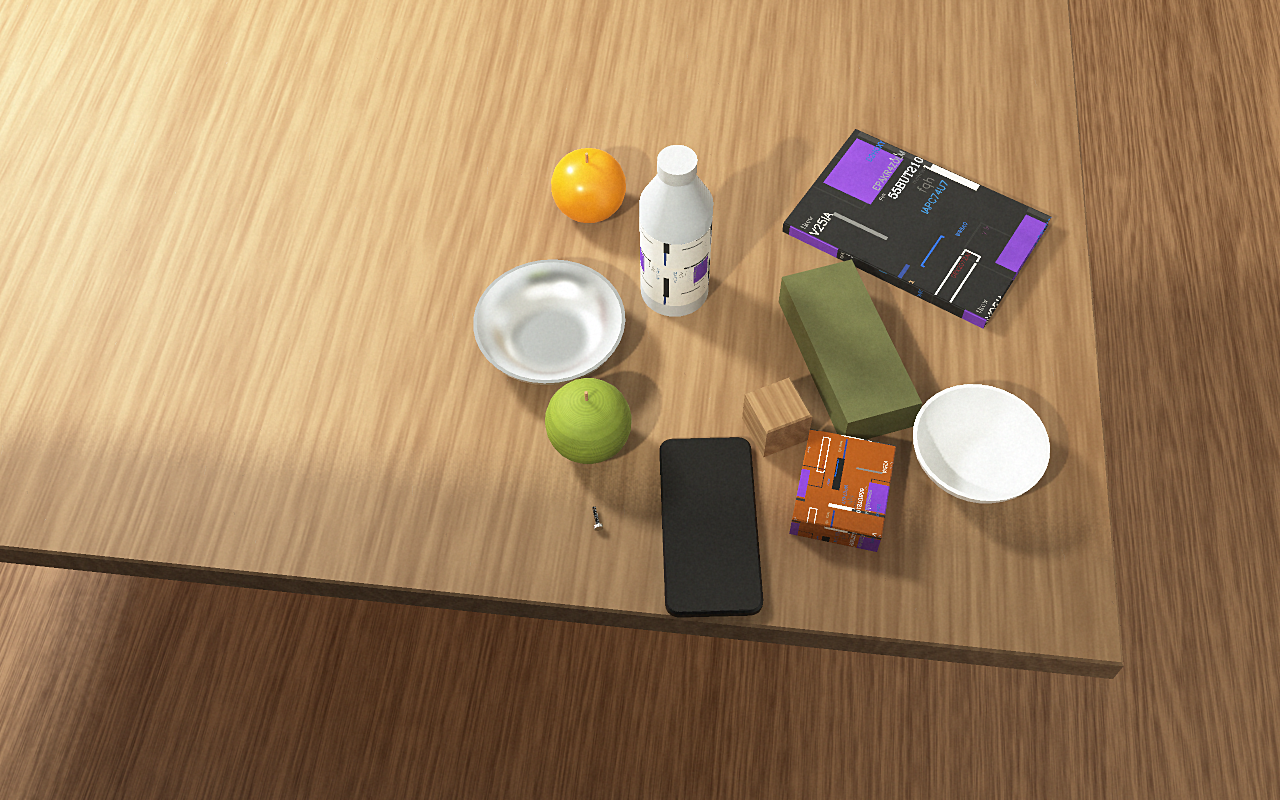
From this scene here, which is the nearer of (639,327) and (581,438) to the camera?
(581,438)

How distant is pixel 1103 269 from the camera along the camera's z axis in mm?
1907

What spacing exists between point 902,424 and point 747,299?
0.174 metres

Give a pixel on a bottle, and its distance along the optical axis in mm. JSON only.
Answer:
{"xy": [675, 235], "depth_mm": 1022}

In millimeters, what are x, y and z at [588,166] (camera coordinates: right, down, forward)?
(-44, -198, 1123)

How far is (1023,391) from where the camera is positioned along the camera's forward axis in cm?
106.9

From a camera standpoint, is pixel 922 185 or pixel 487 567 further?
pixel 922 185

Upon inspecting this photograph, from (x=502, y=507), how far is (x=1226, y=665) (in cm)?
101.6

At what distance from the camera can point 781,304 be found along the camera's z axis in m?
1.112

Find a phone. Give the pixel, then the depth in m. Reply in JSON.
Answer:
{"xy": [709, 528], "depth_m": 0.997}

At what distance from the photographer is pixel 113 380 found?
1.083 metres

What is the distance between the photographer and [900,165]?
118.4 cm

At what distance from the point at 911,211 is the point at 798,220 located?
3.91 inches

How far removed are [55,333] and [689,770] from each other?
0.839 m

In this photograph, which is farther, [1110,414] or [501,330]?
[1110,414]

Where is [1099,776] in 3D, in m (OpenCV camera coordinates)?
(0.526, 0.431, 1.518)

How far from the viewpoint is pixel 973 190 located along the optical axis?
1.167m

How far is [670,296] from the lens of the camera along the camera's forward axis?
1.089 m

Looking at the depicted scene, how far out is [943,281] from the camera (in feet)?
3.655
